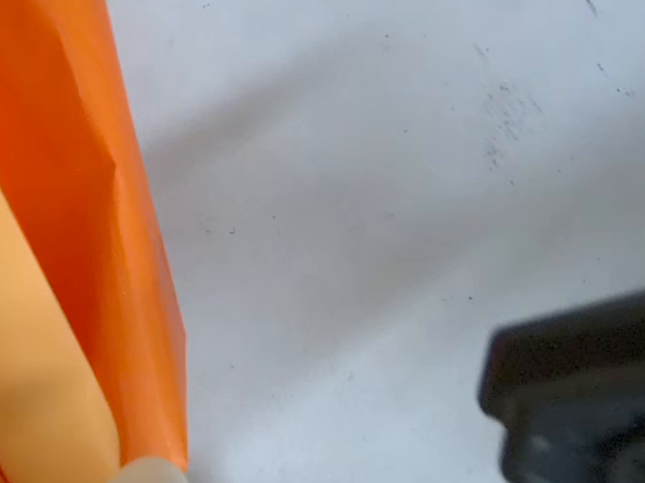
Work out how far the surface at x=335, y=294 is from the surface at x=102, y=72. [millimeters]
~130 mm

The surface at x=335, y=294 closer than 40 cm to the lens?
yep

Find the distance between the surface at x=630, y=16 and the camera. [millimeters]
~423 mm

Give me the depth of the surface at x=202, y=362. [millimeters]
~219 mm

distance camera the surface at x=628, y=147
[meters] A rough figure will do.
~0.38 m

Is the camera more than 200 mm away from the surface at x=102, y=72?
nope

